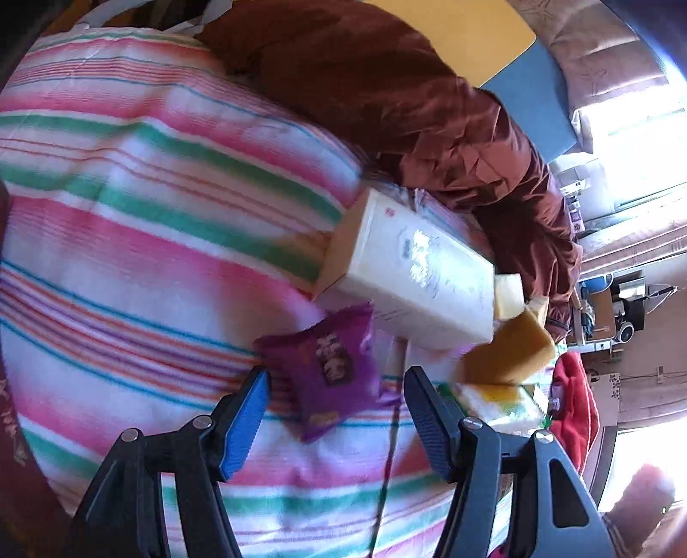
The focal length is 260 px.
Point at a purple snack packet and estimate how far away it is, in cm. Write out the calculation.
Pixel: (327, 361)
Edge pixels: (313, 325), (346, 419)
Apparent size = sqrt((346 - 313)**2 + (419 - 325)**2) = 100 px
Physical size ~ 4.7 cm
Distance = focal length * physical size / apparent size = 260 * 4.7 / 100 = 12.2 cm
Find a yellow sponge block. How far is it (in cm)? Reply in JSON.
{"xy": [521, 349], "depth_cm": 18.1}
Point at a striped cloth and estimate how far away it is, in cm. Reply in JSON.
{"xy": [177, 208], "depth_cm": 11.2}
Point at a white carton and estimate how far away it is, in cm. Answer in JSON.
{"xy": [430, 289], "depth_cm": 12.8}
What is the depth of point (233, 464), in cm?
6.8
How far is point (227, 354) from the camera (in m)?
0.115
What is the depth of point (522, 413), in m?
0.155
